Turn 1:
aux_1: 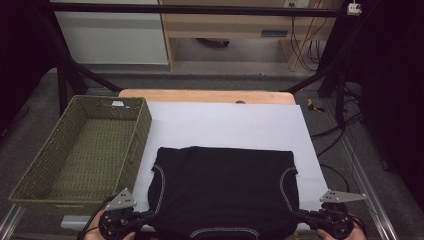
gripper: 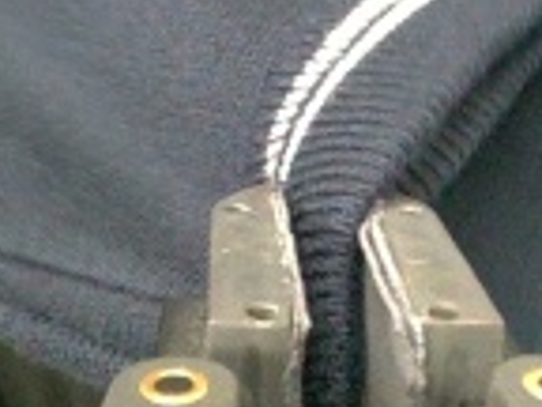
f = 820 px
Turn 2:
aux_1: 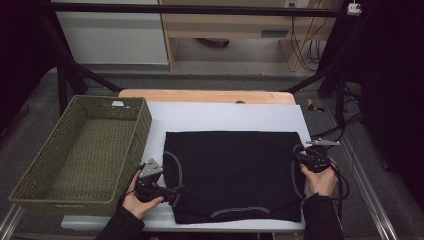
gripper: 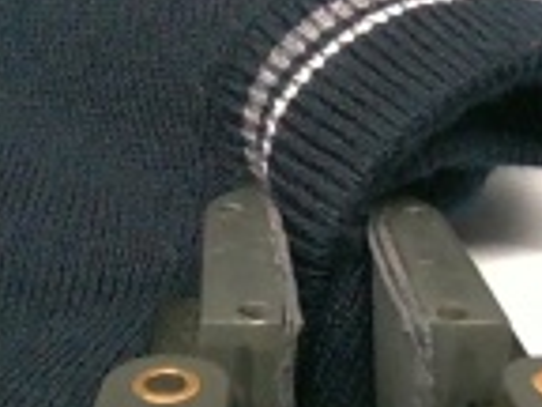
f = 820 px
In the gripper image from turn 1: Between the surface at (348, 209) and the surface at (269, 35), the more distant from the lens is the surface at (269, 35).
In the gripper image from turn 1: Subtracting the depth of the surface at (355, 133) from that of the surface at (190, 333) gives -2.6 centimetres.
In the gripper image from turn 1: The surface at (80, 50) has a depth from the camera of 17.0 centimetres.
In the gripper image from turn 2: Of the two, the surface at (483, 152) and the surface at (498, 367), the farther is the surface at (483, 152).
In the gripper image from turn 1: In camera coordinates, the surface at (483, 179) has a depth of 16.2 centimetres.
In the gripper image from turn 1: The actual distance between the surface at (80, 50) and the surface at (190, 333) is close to 10.1 centimetres.
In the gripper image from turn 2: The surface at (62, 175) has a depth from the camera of 14.0 centimetres.
